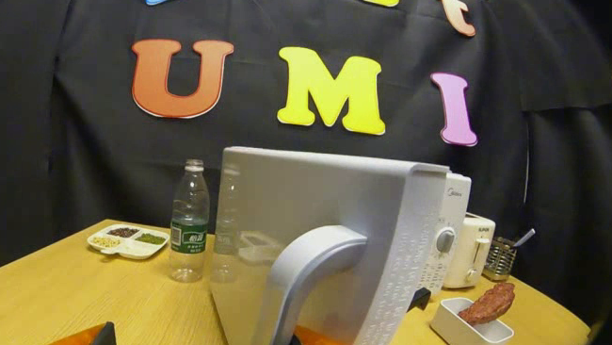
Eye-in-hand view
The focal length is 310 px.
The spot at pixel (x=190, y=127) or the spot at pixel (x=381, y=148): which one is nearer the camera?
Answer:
spot at pixel (x=190, y=127)
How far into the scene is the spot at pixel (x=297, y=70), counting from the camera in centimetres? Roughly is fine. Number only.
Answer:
88
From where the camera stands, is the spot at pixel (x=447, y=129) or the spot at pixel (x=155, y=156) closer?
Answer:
spot at pixel (x=155, y=156)
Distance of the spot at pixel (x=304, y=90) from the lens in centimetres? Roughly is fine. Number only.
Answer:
89
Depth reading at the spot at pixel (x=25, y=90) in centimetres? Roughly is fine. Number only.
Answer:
53
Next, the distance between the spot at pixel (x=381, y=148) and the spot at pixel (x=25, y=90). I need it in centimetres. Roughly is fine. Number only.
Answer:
107
